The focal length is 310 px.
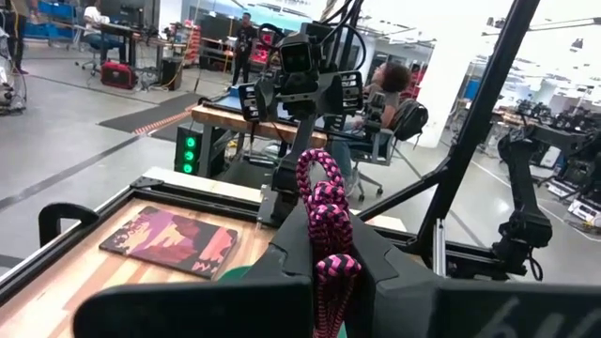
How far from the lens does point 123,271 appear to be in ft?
1.694

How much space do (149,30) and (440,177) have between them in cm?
587.5

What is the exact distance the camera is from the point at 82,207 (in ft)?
1.897

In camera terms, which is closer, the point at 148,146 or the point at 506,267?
the point at 506,267

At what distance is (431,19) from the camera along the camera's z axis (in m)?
4.536

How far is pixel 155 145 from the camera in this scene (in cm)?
331.8

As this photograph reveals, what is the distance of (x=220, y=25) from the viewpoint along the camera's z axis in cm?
522.6

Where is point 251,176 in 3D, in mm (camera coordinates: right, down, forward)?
(-390, 36, 2316)

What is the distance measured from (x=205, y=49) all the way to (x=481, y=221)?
16.428 ft

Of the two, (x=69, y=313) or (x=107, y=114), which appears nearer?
(x=69, y=313)

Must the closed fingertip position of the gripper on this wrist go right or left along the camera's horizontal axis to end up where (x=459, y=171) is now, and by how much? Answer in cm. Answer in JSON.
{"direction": "right", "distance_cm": 34.4}

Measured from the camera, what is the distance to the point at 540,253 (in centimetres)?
283.4

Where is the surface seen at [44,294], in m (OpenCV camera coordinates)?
(-0.380, 0.181, 0.443)

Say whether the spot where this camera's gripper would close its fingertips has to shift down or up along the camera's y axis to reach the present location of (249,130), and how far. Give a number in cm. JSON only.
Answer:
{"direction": "up", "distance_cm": 24.8}

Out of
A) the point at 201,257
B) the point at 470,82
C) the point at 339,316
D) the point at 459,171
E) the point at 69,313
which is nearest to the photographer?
the point at 339,316

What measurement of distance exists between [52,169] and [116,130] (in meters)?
1.124

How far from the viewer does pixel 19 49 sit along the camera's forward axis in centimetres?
365.8

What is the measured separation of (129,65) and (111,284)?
5.760 meters

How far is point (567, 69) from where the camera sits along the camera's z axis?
13.483 feet

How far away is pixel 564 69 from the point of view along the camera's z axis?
4113 millimetres

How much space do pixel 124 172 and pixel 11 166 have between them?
780 millimetres

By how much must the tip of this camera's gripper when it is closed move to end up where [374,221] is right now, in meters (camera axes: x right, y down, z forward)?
(0.191, 0.121, 0.745)

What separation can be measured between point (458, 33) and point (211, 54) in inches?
159.62

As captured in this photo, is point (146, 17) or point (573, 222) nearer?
point (573, 222)

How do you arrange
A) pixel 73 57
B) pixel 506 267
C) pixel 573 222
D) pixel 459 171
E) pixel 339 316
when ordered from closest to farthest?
pixel 339 316, pixel 459 171, pixel 506 267, pixel 573 222, pixel 73 57

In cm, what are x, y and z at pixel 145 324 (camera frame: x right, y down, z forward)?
(-1.9, 1.8, 3.6)

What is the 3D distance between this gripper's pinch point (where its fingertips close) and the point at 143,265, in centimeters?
54.2
